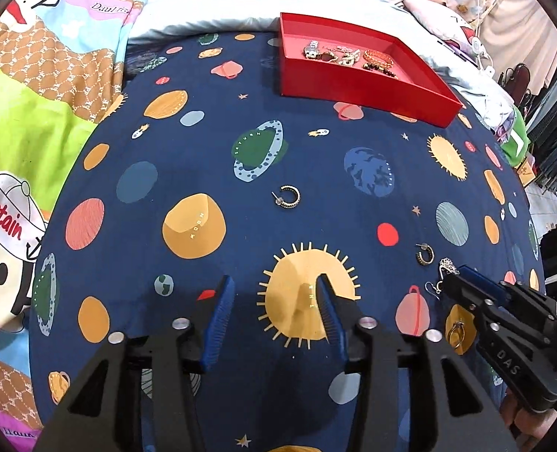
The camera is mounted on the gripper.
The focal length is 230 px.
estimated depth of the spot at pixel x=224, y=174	172 millimetres
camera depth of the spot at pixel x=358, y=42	316 millimetres
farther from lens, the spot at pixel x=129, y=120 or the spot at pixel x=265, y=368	the spot at pixel x=129, y=120
